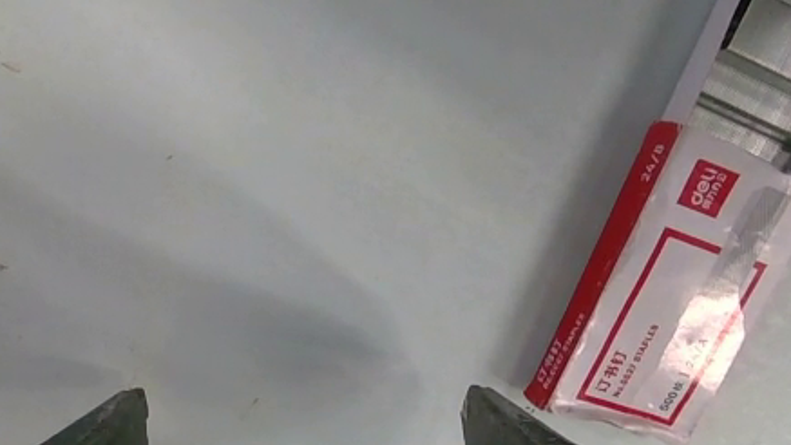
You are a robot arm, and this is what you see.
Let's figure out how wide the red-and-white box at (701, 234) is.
approx. 0.039m
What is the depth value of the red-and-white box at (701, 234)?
approx. 0.145m
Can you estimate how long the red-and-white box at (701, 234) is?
approx. 0.063m
